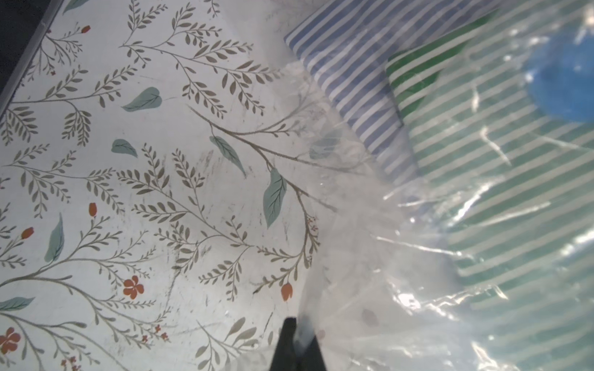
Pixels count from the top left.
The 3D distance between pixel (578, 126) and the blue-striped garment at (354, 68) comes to 13.7 cm.
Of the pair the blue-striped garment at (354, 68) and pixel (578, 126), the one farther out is the blue-striped garment at (354, 68).
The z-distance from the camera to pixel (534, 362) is 12.8 cm.
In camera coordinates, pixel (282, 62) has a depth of 20.2 cm.
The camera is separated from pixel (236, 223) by 17.7 cm.
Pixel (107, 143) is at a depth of 19.5 cm.
